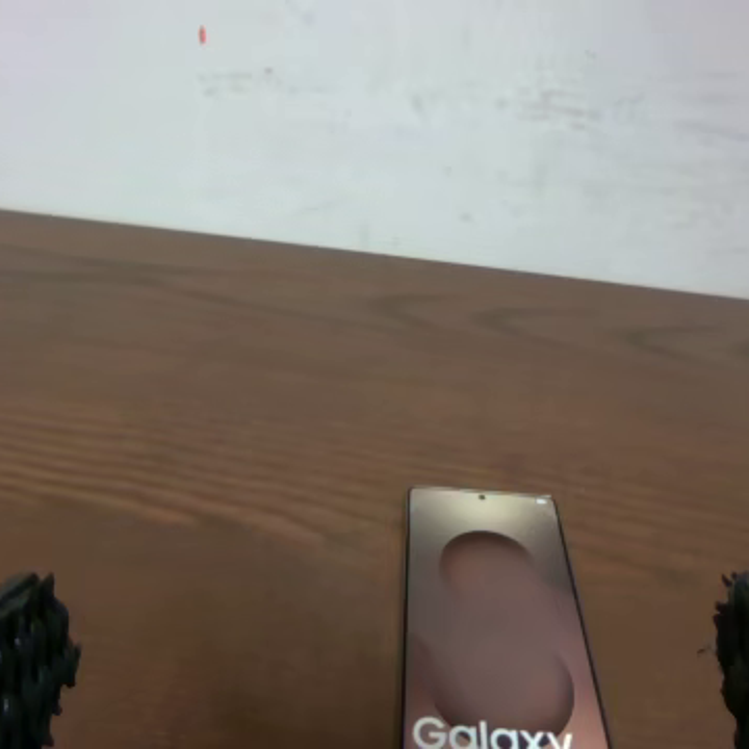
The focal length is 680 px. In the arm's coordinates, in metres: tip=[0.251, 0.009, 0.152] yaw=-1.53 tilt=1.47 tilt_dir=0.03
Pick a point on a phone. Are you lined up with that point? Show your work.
Phone: at (498, 662)
Going straight down, the gripper lands: below the image
Offset right in the image ≈ 0.060 m
Offset up in the image ≈ 0.102 m
Image right, in the arm's axes = (cos(yaw), sin(yaw)) = (cos(-1.53), sin(-1.53)) = (0.041, -0.999)
Image up, in the arm's axes = (-sin(yaw), cos(yaw)) = (0.999, 0.041)
Move = offset right × image right + offset up × image up = 0.060 × (0.041, -0.999) + 0.102 × (0.999, 0.041) = (0.104, -0.056) m
Goal = tip + move = (0.251, 0.009) + (0.104, -0.056) = (0.355, -0.047) m
Distance to move = √(0.104² + (-0.056)²) = 0.118 m
Lined up (within 0.02 m)? 0.118 ≥ 0.02, so no
